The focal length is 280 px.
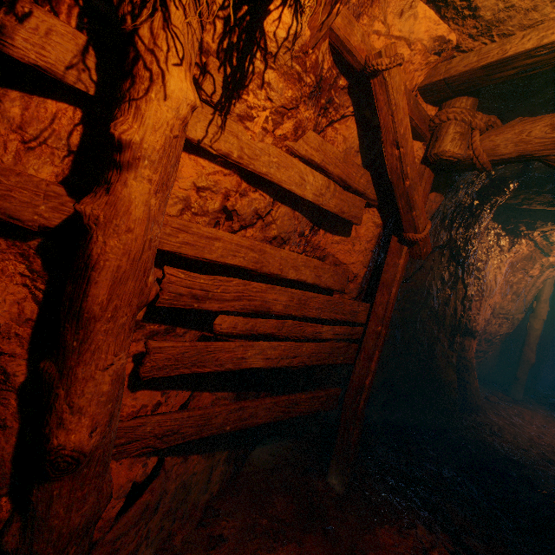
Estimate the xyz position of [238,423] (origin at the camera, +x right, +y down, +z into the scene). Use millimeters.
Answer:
(-329, 1219, 2314)

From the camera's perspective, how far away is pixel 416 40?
229 centimetres

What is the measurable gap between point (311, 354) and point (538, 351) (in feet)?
41.7

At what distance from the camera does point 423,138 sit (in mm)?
2828

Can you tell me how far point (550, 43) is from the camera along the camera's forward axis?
1.90 m

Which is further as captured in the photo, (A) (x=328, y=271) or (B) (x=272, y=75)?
(A) (x=328, y=271)

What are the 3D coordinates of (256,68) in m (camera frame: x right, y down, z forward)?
(-0.13, -1.33, 1.76)

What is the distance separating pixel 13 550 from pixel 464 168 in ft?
14.1

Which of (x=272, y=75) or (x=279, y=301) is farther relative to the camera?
(x=279, y=301)

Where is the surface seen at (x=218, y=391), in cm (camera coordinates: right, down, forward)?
(-55, 108, 262)

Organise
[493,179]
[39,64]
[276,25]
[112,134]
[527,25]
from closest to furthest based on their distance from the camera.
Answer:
[112,134]
[39,64]
[276,25]
[527,25]
[493,179]

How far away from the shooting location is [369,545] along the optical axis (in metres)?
2.43

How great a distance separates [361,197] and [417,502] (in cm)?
354

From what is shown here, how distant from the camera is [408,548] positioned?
250cm

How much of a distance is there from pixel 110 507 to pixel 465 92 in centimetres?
419

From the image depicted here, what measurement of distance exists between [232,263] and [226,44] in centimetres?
134

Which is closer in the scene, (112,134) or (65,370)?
(112,134)

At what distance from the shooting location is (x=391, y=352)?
4.82m

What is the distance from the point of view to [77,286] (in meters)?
1.22

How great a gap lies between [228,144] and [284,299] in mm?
1265

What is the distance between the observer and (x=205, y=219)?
2.04m

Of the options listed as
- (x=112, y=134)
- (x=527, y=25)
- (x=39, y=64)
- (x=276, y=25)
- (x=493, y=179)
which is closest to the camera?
(x=112, y=134)

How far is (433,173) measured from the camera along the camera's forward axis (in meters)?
2.98
